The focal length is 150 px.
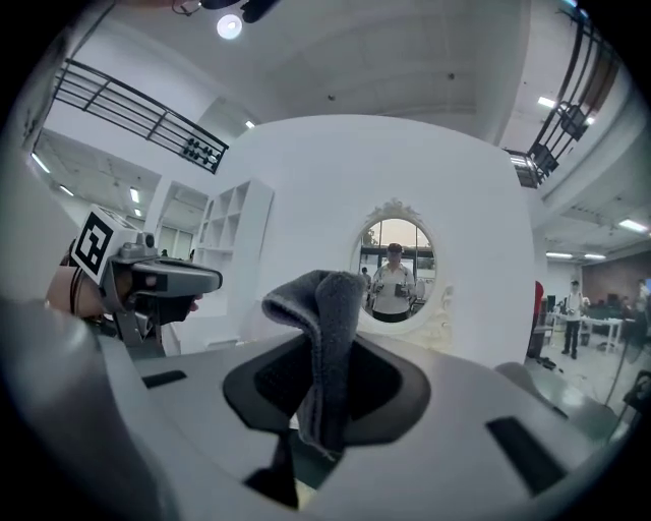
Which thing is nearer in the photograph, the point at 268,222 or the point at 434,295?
the point at 434,295

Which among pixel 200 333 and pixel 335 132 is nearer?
pixel 200 333

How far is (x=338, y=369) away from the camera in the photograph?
0.276 feet

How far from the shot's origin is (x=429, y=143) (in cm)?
72.2

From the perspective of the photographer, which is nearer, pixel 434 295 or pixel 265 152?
pixel 434 295

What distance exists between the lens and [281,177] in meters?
1.309

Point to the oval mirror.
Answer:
(396, 268)

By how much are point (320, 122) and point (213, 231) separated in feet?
5.166

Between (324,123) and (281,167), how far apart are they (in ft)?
1.983

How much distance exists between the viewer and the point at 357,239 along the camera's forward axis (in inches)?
33.74

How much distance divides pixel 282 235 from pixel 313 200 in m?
0.359

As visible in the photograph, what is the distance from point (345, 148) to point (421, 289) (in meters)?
1.086

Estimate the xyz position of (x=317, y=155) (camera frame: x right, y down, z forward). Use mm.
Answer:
(-89, -841, 1134)

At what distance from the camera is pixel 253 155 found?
1.737 m

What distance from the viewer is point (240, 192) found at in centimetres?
126.1

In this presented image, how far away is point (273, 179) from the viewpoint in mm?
1368

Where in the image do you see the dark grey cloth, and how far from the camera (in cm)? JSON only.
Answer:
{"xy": [323, 335], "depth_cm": 8.7}

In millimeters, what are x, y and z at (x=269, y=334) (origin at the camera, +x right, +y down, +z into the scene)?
(-446, 582, 1033)

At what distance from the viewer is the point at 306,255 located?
3.286 feet
